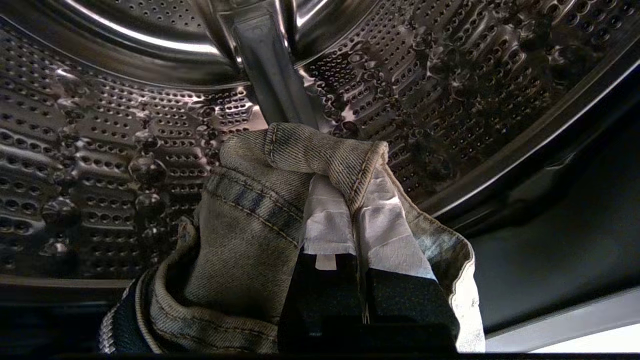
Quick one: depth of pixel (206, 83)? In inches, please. 22.8 inches.
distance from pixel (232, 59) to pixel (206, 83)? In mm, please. 79 millimetres or so.
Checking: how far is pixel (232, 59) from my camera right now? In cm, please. Close to 62.1 centimetres.
